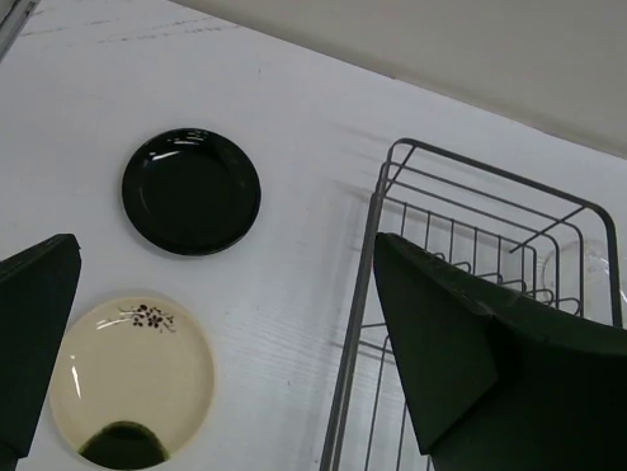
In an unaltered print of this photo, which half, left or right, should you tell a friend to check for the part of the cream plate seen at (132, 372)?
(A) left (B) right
A
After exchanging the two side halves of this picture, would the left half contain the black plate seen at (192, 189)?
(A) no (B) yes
A
